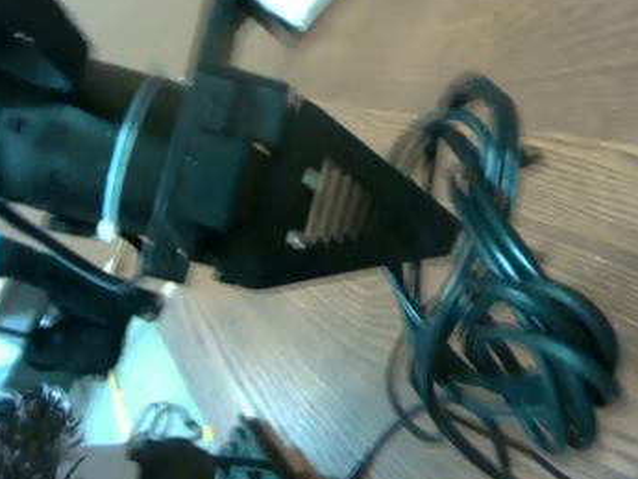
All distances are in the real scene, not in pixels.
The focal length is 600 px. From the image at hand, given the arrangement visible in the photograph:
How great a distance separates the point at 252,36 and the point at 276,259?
0.852 m

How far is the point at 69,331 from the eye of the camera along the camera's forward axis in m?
3.834

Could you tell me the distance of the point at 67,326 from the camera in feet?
12.593

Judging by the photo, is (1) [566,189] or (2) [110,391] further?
(2) [110,391]

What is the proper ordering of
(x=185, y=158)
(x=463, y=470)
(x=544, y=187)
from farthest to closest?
(x=544, y=187) → (x=463, y=470) → (x=185, y=158)

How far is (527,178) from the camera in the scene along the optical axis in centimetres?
46.9

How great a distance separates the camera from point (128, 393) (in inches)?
138.66

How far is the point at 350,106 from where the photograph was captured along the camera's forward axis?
761 mm

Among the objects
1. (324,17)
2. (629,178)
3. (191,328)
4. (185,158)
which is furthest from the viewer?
(324,17)

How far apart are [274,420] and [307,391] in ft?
0.182

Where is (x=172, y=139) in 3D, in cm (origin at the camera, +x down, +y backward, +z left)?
(-3.1, -18.9, 4.5)

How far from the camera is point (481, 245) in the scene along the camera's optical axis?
0.618 ft

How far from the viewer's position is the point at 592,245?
399mm

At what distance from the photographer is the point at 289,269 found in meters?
0.203

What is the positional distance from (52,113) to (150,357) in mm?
3433

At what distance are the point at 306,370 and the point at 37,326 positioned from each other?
12.006ft

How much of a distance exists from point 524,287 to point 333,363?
42.5 cm

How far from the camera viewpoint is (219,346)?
0.798m

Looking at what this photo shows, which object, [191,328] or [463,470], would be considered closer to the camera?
[463,470]

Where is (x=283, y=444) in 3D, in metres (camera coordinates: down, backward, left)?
(0.199, -0.604, 0.033)

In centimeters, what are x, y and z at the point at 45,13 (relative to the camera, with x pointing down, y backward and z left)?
(-6.6, -17.8, 8.0)

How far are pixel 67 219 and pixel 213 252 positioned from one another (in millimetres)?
56

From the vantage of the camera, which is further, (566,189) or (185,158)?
(566,189)
